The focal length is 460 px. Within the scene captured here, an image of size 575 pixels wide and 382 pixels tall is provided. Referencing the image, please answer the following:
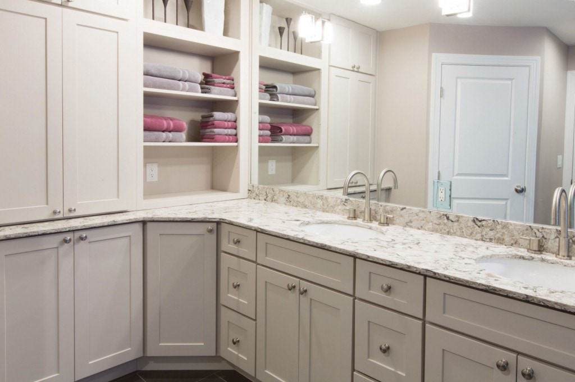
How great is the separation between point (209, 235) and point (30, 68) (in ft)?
3.69

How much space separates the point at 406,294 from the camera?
1563 mm

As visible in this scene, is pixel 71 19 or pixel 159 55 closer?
pixel 71 19

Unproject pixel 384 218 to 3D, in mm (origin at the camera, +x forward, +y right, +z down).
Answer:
(2195, 469, 134)

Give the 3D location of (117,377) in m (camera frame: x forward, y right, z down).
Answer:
(2.40, -0.90, 0.98)

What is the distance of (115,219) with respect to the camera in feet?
7.32

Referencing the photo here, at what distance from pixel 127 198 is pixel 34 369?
891 mm

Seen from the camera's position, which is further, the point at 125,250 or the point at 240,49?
the point at 240,49

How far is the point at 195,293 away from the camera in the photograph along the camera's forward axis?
2.42 meters

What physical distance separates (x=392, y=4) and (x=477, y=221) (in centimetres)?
106

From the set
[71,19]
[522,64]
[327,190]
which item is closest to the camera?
[522,64]

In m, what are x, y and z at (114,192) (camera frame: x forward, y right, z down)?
(2.35, -0.89, 0.01)

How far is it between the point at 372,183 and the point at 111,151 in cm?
132

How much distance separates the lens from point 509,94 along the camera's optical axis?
1.75 meters

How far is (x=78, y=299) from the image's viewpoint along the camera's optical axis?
7.00ft

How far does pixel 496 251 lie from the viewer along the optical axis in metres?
1.70

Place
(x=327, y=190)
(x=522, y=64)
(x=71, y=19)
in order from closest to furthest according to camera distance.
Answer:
(x=522, y=64) → (x=71, y=19) → (x=327, y=190)

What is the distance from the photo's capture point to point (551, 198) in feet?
5.52

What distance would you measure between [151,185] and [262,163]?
0.71 m

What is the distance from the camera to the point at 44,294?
2023 millimetres

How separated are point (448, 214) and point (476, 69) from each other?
611 millimetres

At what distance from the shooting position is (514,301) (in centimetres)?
130

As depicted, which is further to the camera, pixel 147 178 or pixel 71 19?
pixel 147 178
